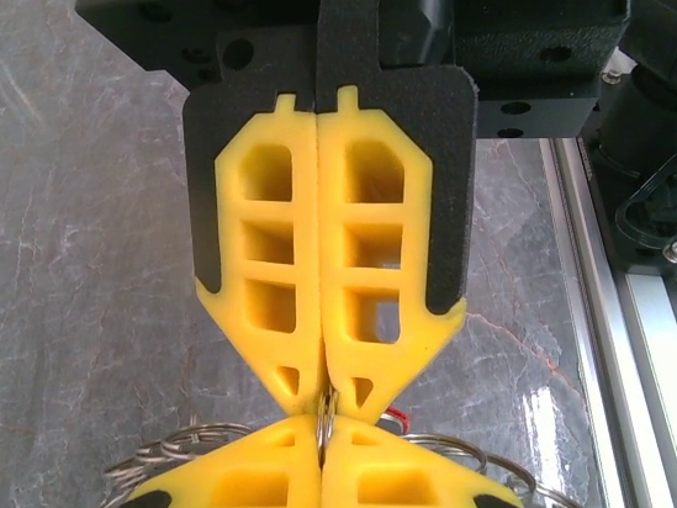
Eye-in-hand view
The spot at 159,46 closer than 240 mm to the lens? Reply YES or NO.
YES
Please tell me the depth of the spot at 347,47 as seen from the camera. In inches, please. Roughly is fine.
I'd estimate 3 in.
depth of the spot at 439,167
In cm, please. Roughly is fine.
I'd say 8 cm.
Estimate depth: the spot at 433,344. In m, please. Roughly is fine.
It's roughly 0.08 m from the lens.
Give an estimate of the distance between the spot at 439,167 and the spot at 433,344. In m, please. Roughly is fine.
Around 0.03 m, point to point.
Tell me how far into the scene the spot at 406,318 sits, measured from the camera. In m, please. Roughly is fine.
0.08 m, roughly.
